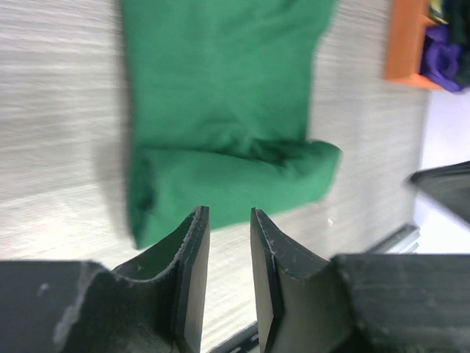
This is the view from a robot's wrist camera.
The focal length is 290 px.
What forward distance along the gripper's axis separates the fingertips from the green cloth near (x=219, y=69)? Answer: Roughly 16.7 centimeters ahead of the tips.
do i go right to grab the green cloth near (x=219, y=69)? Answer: No.
